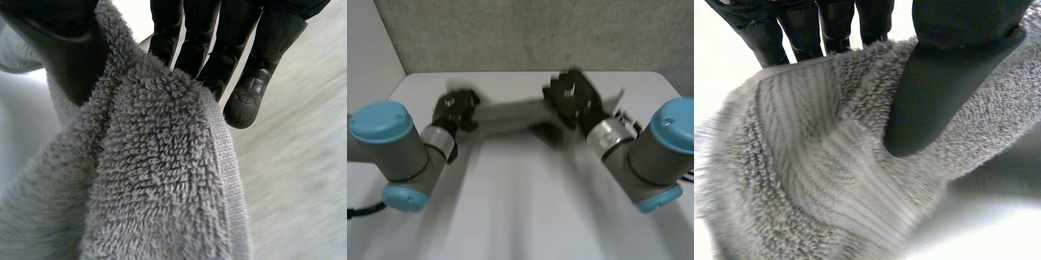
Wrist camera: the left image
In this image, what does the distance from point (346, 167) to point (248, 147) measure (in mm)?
226

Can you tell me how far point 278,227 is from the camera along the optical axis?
1.698 feet

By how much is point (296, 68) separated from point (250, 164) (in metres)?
0.317

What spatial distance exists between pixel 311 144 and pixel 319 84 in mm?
177

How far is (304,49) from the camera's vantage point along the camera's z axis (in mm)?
637

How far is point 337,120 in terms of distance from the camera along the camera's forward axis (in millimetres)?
546

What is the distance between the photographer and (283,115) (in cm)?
59.8

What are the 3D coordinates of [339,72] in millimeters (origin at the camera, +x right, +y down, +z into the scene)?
(462, -154, 581)

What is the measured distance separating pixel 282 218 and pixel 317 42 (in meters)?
0.515

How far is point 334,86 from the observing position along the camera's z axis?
57.4 cm

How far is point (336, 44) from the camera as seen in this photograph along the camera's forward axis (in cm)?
60.8

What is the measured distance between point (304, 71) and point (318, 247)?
0.459m

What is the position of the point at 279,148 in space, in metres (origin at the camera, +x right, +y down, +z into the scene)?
(0.292, 0.054, 0.575)

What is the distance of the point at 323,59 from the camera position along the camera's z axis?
60.8 centimetres

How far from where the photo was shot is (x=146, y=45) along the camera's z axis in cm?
88.2

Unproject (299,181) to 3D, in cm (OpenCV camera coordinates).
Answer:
(32.0, 13.5, 53.3)

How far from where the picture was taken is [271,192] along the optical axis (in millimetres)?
548

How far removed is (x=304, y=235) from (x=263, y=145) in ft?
0.756
